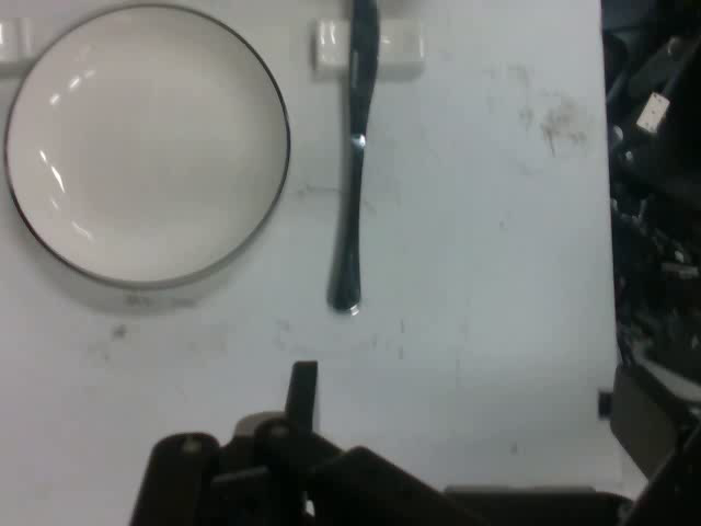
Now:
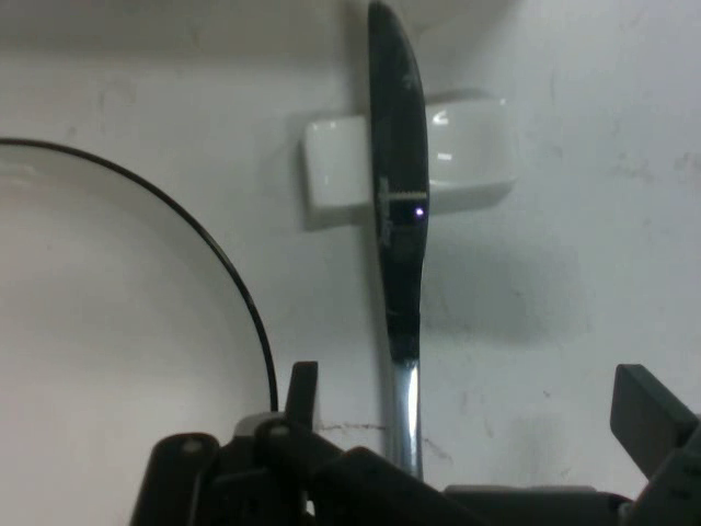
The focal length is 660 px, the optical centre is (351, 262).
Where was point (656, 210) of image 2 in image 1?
[497, 91]
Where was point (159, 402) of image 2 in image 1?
[225, 160]
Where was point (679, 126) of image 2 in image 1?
[513, 49]
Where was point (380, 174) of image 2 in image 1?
[354, 49]
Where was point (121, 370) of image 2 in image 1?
[207, 142]
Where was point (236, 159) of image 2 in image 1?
[279, 41]
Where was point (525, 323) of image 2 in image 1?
[423, 142]
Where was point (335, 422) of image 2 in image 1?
[317, 183]
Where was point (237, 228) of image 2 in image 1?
[276, 77]
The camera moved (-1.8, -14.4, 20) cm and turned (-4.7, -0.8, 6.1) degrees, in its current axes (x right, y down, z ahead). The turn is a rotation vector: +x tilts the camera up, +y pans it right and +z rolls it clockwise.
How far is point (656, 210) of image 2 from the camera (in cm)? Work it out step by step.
Same point in image 1: (497, 91)
Lens distortion: small
Corrected for the turn = (497, 91) rotated by (4.7, 0.8, -6.1) degrees = (488, 16)
Shift in y = 16 − 210 = -194 px
Pixels from centre = 16 − 262 = -246 px
Depth = (focal length × move down − pixels from centre × move ahead) ÷ shift = (660 × (-14.4) − (-246) × 20) ÷ (-194) = (-9504 − (-4920)) ÷ (-194) = -4584 ÷ (-194) = 23.6 cm
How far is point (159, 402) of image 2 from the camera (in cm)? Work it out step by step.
Same point in image 1: (225, 160)
Lens distortion: small
Corrected for the turn = (225, 160) rotated by (4.7, 0.8, -6.1) degrees = (220, 118)
Shift in y = 118 − 402 = -284 px
Pixels from centre = 118 − 262 = -144 px
Depth = (focal length × move down − pixels from centre × move ahead) ÷ shift = (660 × (-14.4) − (-144) × 20) ÷ (-284) = (-9504 − (-2880)) ÷ (-284) = -6624 ÷ (-284) = 23.3 cm
